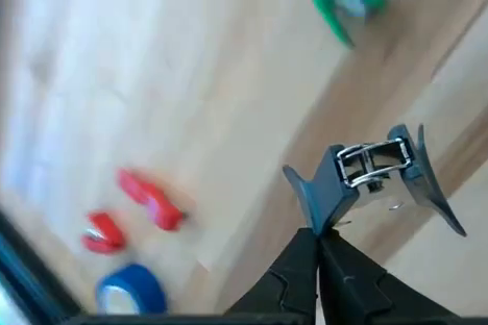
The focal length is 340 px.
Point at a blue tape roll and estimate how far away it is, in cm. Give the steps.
Pixel: (128, 290)
Endpoints: (97, 288), (161, 288)
Size in the image = 161 - 97 = 64 px
Physical size ~ 5.8 cm
Distance = focal length * physical size / size in the image = 340 * 5.8 / 64 = 30.8 cm
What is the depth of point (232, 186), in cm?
23.2
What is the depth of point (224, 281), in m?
0.255
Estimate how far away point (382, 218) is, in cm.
18.8
